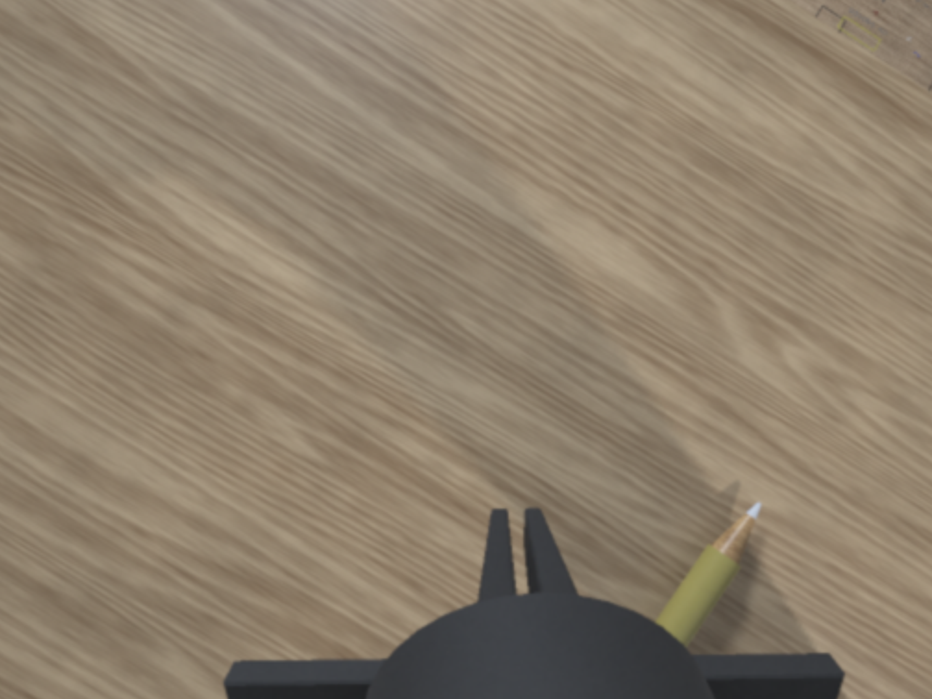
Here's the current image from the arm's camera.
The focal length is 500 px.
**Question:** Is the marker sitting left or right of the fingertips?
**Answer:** Right.

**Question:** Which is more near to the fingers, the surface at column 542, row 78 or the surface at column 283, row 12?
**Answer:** The surface at column 542, row 78.

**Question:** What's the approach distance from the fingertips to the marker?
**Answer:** 6.8 cm.

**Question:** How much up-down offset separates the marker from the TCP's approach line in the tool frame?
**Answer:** Down by 8.4 cm.

